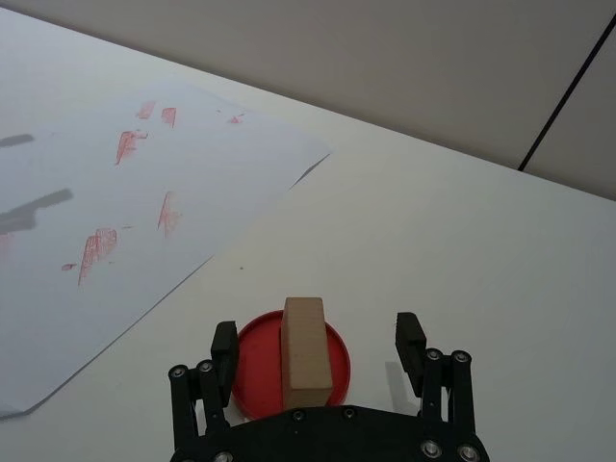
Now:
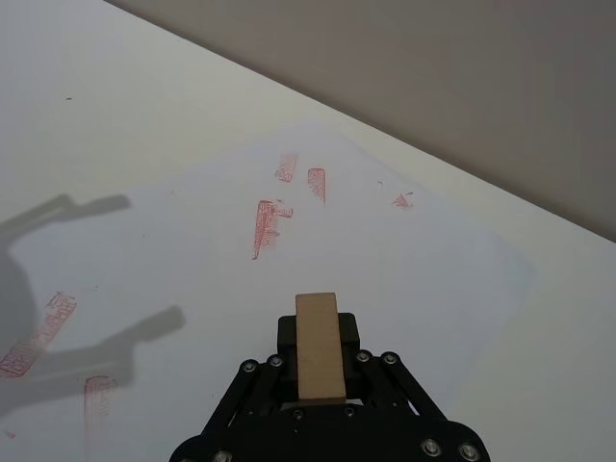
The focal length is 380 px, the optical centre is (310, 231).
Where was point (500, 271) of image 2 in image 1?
[305, 162]
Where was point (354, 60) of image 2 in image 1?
[207, 43]
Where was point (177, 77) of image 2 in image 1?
[69, 69]
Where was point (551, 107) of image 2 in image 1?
[339, 54]
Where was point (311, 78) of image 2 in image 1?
[181, 62]
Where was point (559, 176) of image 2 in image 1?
[362, 104]
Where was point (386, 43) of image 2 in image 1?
[224, 27]
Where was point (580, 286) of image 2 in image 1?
[362, 165]
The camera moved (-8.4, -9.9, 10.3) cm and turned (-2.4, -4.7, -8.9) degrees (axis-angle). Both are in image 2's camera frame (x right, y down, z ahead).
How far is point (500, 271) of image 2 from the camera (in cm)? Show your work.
In image 1: (305, 162)
Lens distortion: small
With the camera's turn undone = (305, 162) rotated by (2.4, 4.7, 8.9) degrees = (348, 148)
Parallax in x = 348 - 500 = -152 px
Pixels from centre = 348 - 310 = 38 px
Depth = (focal length * move right - pixels from centre * move ahead) / parallax = (380 * (-8.4) - 38 * 10.3) / (-152) = (-3192 - 391.4) / (-152) = -3583.4 / (-152) = 23.6 cm
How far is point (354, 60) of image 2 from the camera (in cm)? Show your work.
In image 1: (207, 43)
Lens distortion: small
With the camera's turn undone = (207, 43) rotated by (2.4, 4.7, 8.9) degrees = (269, 14)
Parallax in x = 269 - 354 = -85 px
Pixels from centre = 269 - 310 = -41 px
Depth = (focal length * move right - pixels from centre * move ahead) / parallax = (380 * (-8.4) - (-41) * 10.3) / (-85) = (-3192 - (-422.3)) / (-85) = -2769.7 / (-85) = 32.6 cm
